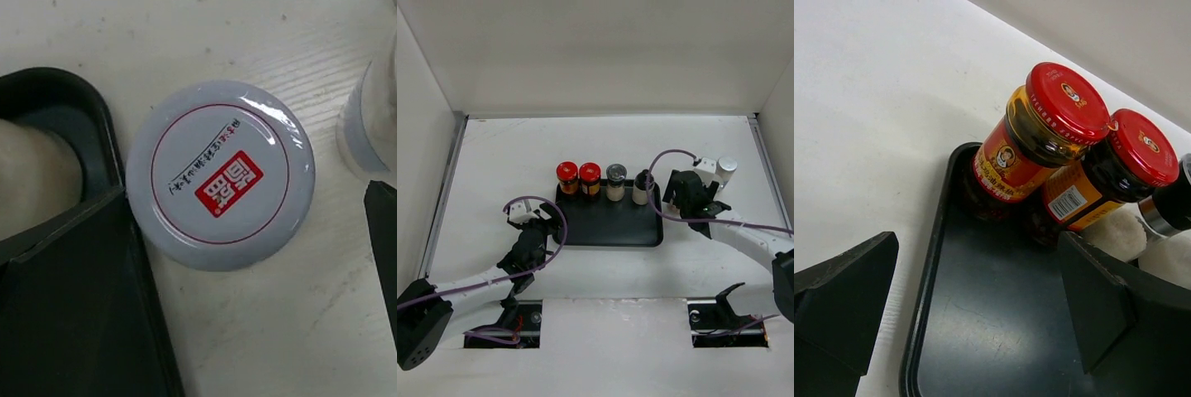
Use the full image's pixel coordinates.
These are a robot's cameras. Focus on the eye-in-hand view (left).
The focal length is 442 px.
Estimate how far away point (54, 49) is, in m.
0.248
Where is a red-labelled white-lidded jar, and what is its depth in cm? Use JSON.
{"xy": [220, 173], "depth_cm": 14.0}
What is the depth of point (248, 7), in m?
0.244
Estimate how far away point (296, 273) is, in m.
0.227
